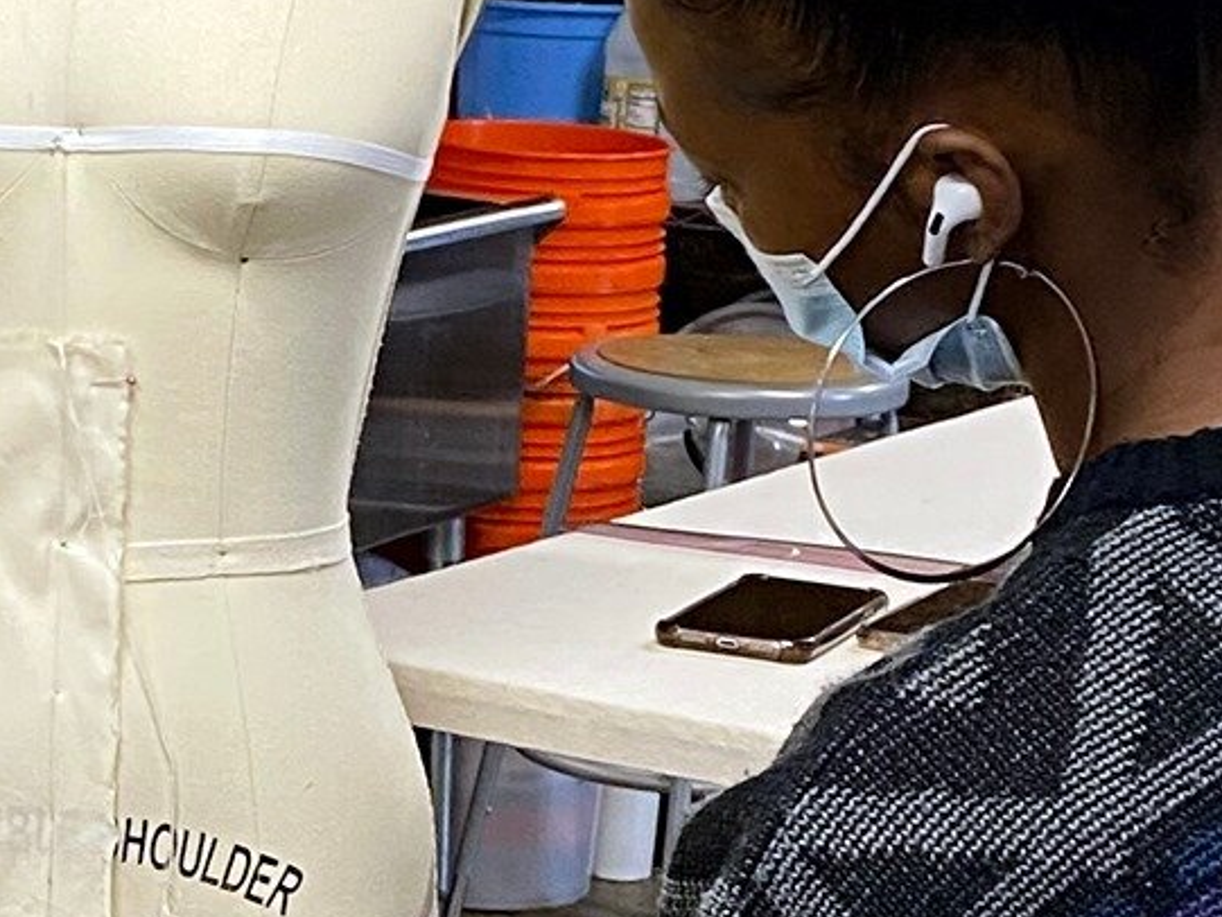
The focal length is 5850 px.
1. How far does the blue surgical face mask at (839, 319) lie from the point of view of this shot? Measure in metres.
1.67 meters
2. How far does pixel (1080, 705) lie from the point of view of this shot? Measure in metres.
1.51 meters
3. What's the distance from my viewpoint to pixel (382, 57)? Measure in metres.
1.95 meters
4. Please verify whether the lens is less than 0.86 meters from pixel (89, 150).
no
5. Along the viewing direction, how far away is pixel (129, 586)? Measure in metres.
1.96 meters
